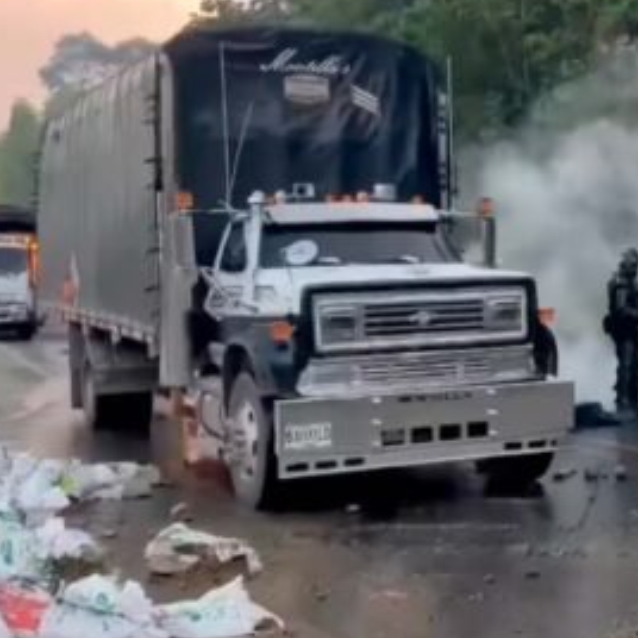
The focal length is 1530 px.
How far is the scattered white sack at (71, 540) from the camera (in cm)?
888.3
